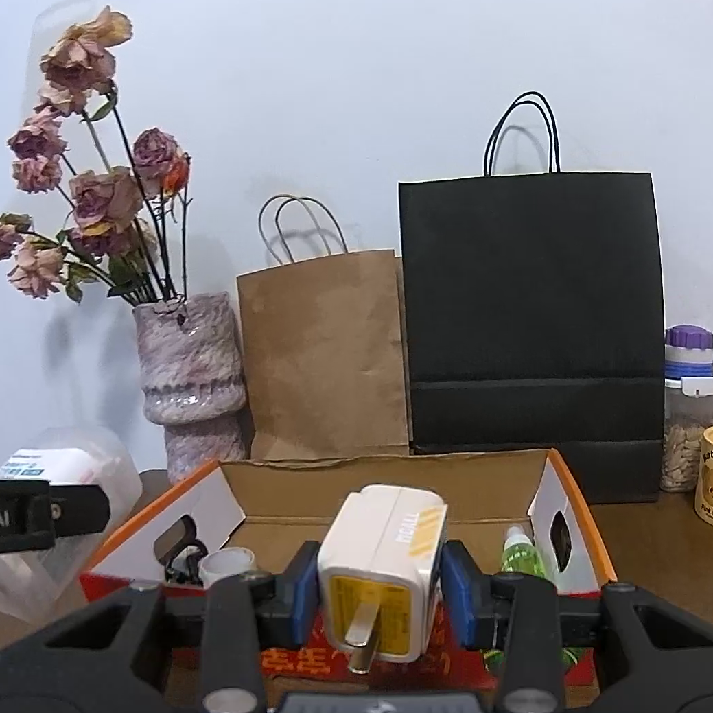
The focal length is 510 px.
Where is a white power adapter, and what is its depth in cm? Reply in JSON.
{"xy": [381, 567], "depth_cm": 12.6}
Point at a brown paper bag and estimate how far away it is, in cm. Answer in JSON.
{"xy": [328, 355], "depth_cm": 57.9}
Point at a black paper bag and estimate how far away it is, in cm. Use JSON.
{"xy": [532, 320], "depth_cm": 47.2}
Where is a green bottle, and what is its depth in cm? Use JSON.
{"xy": [519, 547], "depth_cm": 36.8}
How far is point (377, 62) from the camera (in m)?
0.524
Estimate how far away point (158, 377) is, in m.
0.570
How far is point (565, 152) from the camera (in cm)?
51.2
